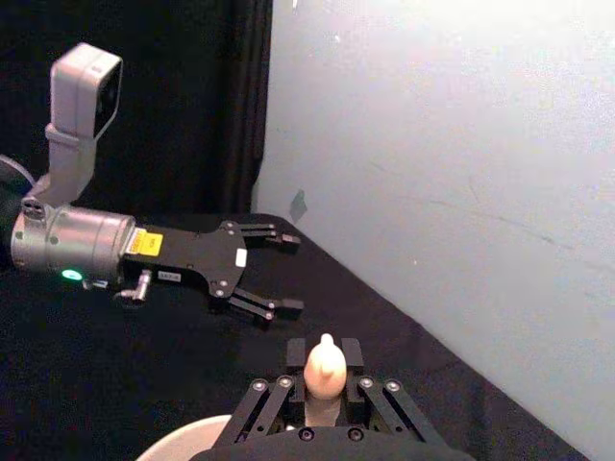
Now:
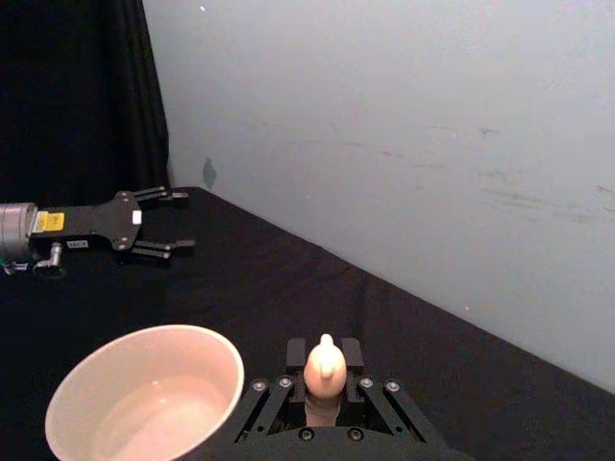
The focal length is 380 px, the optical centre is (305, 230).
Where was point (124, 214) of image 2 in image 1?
[227, 251]
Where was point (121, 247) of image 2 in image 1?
[219, 293]
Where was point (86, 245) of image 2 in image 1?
[178, 279]
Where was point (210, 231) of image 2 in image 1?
[293, 274]
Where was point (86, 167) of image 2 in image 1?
[176, 173]
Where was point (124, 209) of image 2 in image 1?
[228, 245]
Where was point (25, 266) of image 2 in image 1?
[105, 284]
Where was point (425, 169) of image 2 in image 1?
[606, 274]
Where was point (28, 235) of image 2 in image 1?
[120, 255]
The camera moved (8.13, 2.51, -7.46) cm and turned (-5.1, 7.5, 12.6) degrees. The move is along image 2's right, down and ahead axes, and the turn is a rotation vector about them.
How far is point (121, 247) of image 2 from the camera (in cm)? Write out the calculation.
Same point in image 1: (219, 293)
Lens distortion: small
With the camera's turn undone = (219, 293) rotated by (5.1, -7.5, -12.6) degrees = (179, 284)
Parallax in x = 179 - 121 = 58 px
Pixels from centre = 179 - 305 = -126 px
Depth = (focal length * move right - pixels from centre * move ahead) / parallax = (380 * 8.13 - (-126) * (-7.46)) / 58 = (3089.4 - 939.96) / 58 = 2149.44 / 58 = 37.1 cm
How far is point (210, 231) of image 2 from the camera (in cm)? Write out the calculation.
Same point in image 1: (293, 274)
Lens distortion: small
With the camera's turn undone = (293, 274) rotated by (5.1, -7.5, -12.6) degrees = (250, 248)
Parallax in x = 250 - 210 = 40 px
Pixels from centre = 250 - 305 = -55 px
Depth = (focal length * move right - pixels from centre * move ahead) / parallax = (380 * 8.13 - (-55) * (-7.46)) / 40 = (3089.4 - 410.3) / 40 = 2679.1 / 40 = 67.0 cm
